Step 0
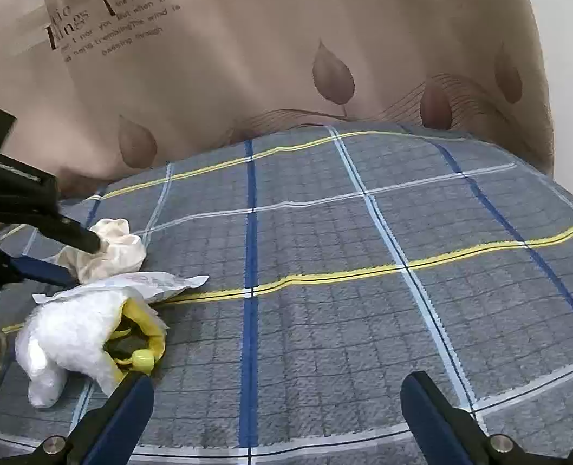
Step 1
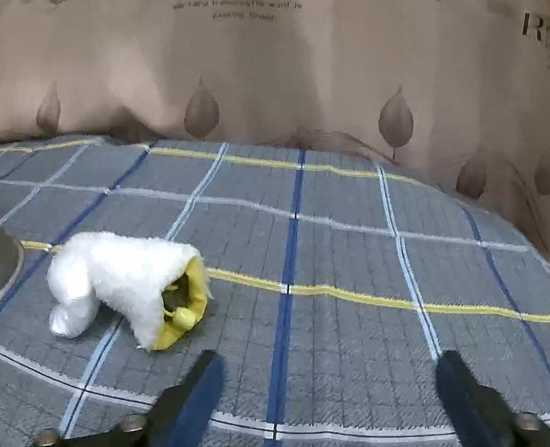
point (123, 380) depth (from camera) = 14.8 cm.
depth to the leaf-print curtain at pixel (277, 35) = 35.3 cm.
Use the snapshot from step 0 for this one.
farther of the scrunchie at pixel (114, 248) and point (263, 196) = Point (263, 196).
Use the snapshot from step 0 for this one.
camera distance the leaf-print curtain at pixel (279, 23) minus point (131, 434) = 27.8 cm.
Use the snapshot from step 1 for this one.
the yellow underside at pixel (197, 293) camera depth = 18.7 cm.
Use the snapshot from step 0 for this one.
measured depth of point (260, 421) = 13.3 cm.
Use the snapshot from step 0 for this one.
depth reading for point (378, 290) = 19.5 cm.
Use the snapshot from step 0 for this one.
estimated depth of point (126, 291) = 15.4 cm.
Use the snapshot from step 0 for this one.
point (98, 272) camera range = 22.8 cm.
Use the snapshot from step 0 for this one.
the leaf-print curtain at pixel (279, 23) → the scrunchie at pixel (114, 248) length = 31.9 cm.
